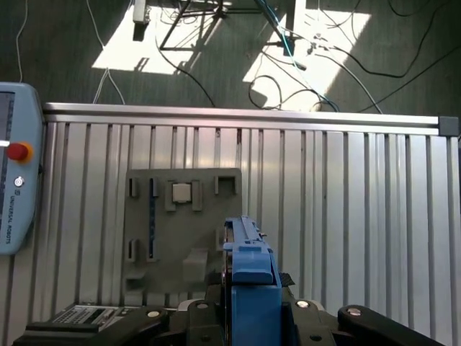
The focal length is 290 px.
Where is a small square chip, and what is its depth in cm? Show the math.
Location: (181, 192)
Endpoints: (181, 183), (181, 202)
Apparent size = 202 − 183 = 19 px
True size ≈ 3.4 cm
Depth = focal length × true size ÷ apparent size = 290 × 3.4 ÷ 19 = 51.9 cm
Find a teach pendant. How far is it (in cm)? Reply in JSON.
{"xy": [14, 181], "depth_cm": 47.9}
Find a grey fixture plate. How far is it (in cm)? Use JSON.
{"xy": [166, 217], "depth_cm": 50.7}
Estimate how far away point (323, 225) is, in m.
0.52
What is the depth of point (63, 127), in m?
0.53
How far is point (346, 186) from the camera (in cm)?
53.0
